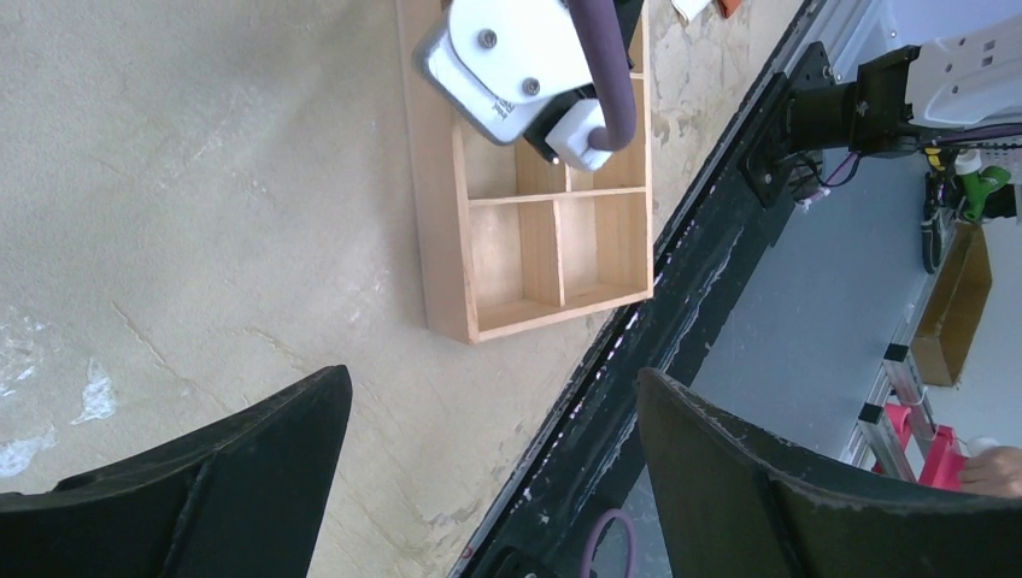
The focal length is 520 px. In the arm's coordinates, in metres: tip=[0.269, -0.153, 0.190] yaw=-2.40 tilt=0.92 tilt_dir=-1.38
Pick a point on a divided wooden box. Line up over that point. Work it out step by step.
Divided wooden box: at (534, 228)
Where the gripper would land: (323, 309)
Offset right in the picture ~ 0.137 m
Offset up in the picture ~ 0.048 m
Picture right, in the arm's axes = (cos(yaw), sin(yaw)) = (cos(-2.40), sin(-2.40)) = (-0.737, -0.675)
Picture up, in the arm's axes = (-sin(yaw), cos(yaw)) = (0.675, -0.737)
Move = offset right * picture right + offset up * picture up = 0.137 * (-0.737, -0.675) + 0.048 * (0.675, -0.737) = (-0.069, -0.128) m
Target = tip + move = (0.269, -0.153) + (-0.069, -0.128) = (0.200, -0.281) m
Distance to move = sqrt((-0.069)**2 + (-0.128)**2) = 0.145 m
Lined up already (within 0.02 m)? 0.145 >= 0.02, so no
